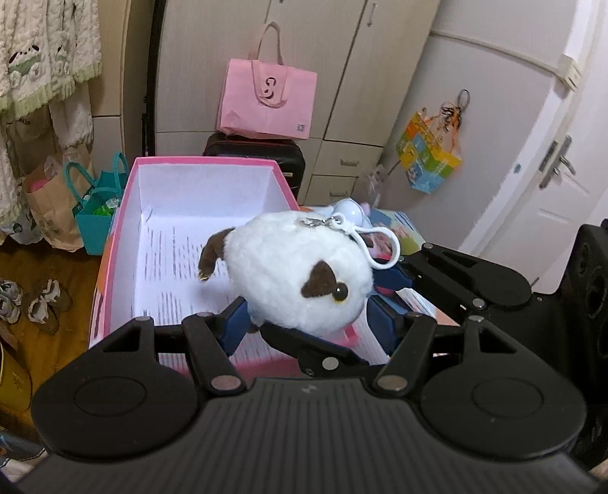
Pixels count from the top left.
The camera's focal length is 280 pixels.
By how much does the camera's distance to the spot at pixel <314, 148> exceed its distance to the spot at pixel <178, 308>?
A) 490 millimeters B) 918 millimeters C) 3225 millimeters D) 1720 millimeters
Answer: B) 918 millimeters
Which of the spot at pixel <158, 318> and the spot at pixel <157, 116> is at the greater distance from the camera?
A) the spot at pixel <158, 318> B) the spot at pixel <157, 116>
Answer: B) the spot at pixel <157, 116>
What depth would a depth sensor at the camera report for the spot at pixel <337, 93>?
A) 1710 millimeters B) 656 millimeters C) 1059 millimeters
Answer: C) 1059 millimeters
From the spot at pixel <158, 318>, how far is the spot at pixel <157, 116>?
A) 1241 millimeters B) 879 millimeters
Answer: B) 879 millimeters
